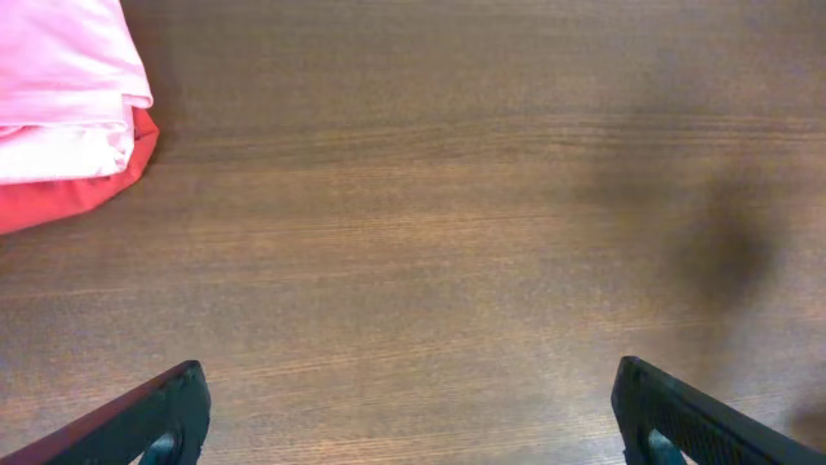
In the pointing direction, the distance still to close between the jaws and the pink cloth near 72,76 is 26.1 cm.
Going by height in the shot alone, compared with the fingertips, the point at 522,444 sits lower.
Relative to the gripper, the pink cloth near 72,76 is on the left.
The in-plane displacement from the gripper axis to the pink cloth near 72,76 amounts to 25.8 cm to the left and 4.0 cm up.
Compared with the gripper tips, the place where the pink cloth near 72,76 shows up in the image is higher.
